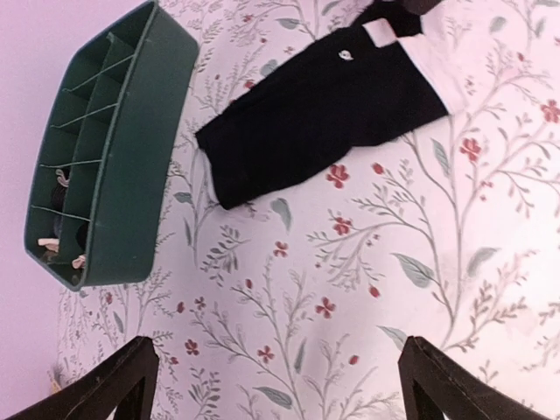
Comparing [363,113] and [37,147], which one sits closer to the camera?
[363,113]

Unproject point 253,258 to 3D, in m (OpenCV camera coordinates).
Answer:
(-0.019, 0.041, 0.231)

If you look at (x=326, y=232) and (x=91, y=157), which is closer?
(x=326, y=232)

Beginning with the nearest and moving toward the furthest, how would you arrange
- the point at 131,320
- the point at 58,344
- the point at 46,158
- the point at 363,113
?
1. the point at 363,113
2. the point at 131,320
3. the point at 46,158
4. the point at 58,344

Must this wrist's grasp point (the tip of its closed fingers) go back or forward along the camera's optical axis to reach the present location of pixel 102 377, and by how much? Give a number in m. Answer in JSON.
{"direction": "back", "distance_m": 0.031}

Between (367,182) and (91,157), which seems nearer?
(367,182)

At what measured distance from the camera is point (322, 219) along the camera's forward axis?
0.21 metres

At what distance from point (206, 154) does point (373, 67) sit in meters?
0.16

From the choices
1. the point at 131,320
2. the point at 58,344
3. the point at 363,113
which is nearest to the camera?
the point at 363,113

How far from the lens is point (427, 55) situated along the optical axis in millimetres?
187

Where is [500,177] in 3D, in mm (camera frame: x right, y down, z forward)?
(143, -18, 155)

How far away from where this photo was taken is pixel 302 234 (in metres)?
0.21

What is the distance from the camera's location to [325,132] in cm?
20.8

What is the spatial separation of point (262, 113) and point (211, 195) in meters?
0.09

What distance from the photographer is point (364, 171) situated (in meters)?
0.20

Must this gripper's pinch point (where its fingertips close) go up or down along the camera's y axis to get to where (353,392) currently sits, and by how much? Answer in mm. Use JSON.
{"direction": "down", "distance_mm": 78}

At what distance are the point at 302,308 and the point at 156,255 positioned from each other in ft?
0.54

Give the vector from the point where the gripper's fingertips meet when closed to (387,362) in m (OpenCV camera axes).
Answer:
(0.072, 0.051, 0.075)

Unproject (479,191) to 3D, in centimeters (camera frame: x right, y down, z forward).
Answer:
(12.9, -0.9, 16.1)

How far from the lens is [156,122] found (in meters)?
0.27

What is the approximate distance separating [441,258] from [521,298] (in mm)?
62

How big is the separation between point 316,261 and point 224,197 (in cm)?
9.2

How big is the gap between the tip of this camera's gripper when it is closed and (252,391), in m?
0.15

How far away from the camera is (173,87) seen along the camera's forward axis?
284mm

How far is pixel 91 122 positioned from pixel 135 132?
10.9 cm

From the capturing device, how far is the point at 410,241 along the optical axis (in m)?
0.18

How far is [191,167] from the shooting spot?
0.922 ft
